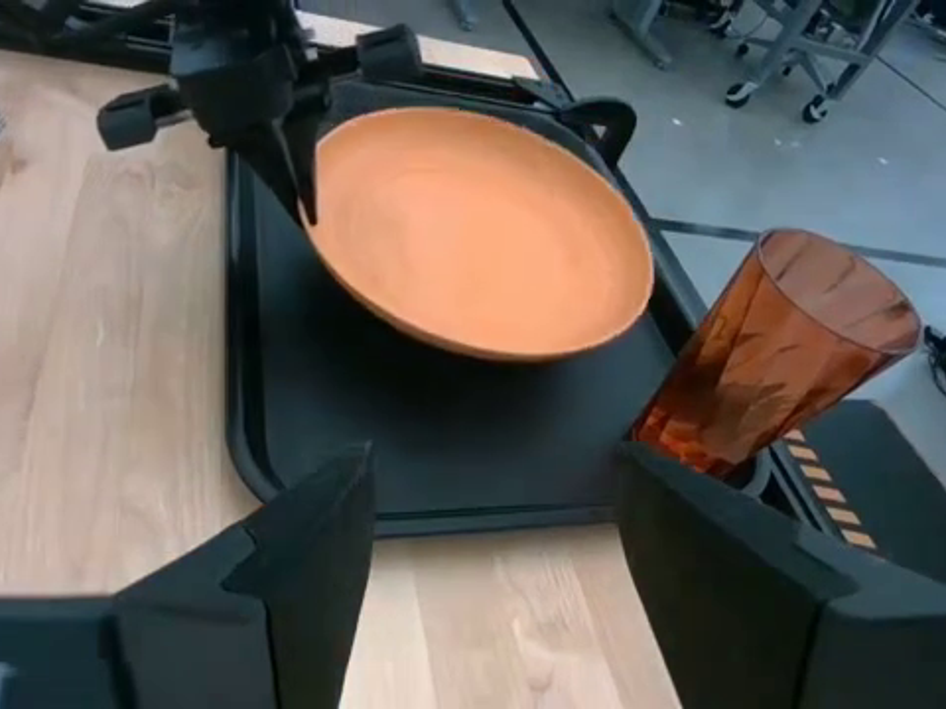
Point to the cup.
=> (775,355)
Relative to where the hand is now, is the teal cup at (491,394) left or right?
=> I can't see the teal cup here.
